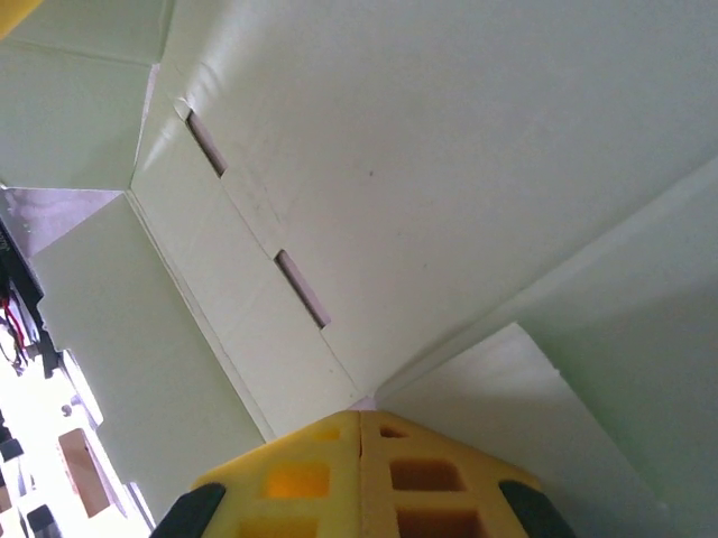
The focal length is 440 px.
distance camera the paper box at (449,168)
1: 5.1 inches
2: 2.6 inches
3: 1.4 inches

2

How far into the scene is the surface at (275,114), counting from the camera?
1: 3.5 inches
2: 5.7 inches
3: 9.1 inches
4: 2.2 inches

1

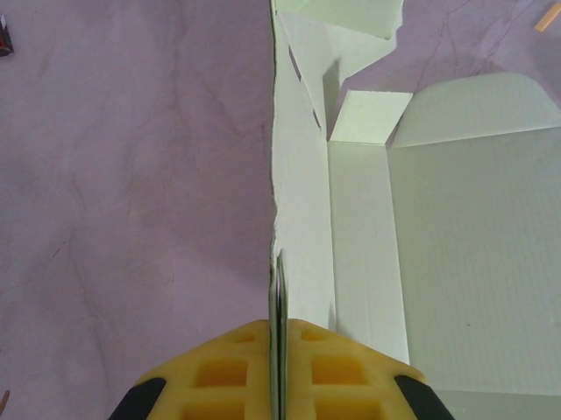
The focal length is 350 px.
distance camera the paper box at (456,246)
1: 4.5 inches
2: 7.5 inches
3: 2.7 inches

2

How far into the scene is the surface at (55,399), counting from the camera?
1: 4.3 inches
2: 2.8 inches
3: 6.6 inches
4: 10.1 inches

4

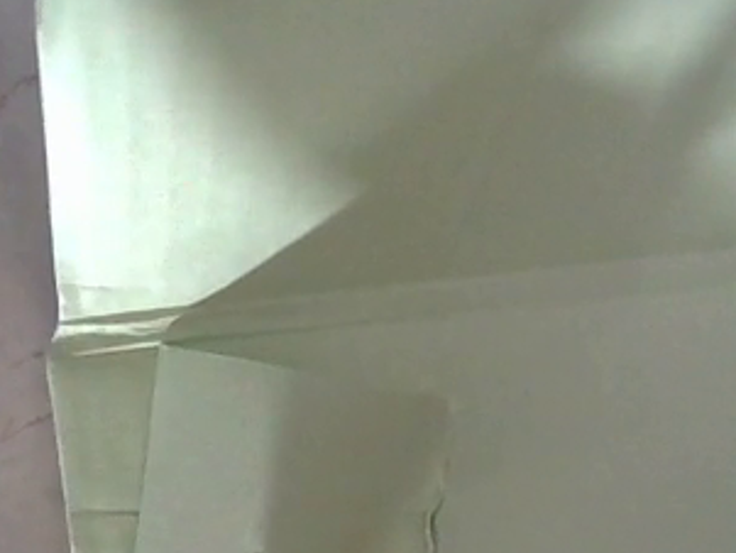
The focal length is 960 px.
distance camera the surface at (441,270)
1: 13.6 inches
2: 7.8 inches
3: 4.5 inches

3

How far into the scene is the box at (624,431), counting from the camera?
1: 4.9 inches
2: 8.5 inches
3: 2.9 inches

1

